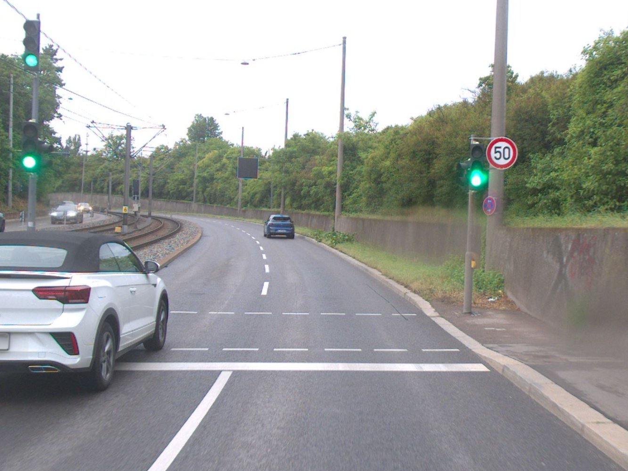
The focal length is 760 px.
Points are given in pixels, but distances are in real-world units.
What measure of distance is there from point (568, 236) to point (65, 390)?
9093 mm

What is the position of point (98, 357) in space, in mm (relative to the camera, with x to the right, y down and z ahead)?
(-2020, 1093, 7359)

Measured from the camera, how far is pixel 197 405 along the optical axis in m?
7.06

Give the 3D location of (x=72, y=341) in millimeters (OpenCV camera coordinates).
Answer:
(-2059, 863, 6705)

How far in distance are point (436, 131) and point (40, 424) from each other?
69.3 feet

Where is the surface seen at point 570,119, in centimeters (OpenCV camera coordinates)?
(594, -256, 1733)

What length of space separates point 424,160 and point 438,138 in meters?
2.09

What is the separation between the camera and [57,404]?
21.6ft

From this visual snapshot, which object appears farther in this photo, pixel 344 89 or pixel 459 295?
pixel 344 89

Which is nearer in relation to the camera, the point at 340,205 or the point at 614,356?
the point at 614,356

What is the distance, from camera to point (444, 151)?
78.2 feet

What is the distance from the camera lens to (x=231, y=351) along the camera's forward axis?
10271 mm

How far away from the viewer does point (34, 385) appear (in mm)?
6384

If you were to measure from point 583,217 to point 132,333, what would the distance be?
857 cm

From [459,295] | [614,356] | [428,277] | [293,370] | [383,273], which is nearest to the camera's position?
[293,370]

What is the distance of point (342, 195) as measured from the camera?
4715cm

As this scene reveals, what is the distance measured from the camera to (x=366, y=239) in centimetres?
3594

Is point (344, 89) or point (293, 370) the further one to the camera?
point (344, 89)

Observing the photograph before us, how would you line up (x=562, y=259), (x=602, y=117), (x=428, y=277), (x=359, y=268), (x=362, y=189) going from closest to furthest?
(x=562, y=259), (x=602, y=117), (x=428, y=277), (x=359, y=268), (x=362, y=189)

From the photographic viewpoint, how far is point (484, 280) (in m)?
17.0

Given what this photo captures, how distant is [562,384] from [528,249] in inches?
308

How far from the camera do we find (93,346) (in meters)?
7.29

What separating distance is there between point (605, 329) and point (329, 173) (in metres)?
38.9
